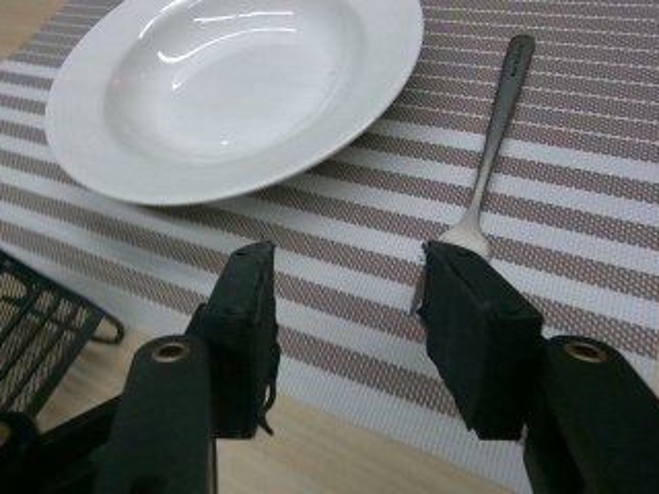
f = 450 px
which is nearer, the spot at (357, 40) or the spot at (449, 215)
spot at (449, 215)
Give me the depth of the spot at (56, 106). [centimetres] Number only.
24.1
Can you measure the fork at (495, 145) to the spot at (357, 40) in centimetres? Number only.
9.6
Estimate the distance that separates the spot at (449, 215) and the spot at (244, 235). [centimetres] Number only.
9.7
What's the z-distance of the fork at (495, 145) from the camera in centimetres? Number only.
21.3
I'd like to know the distance between the spot at (480, 231) and the spot at (56, 106). [centimetres] Number only.
23.3
From this vantage point, how far off is the spot at (244, 235) in centimetres? Number only.
21.7
How far does the camera sit from the spot at (620, 235) in centimetres? Number only.
18.6
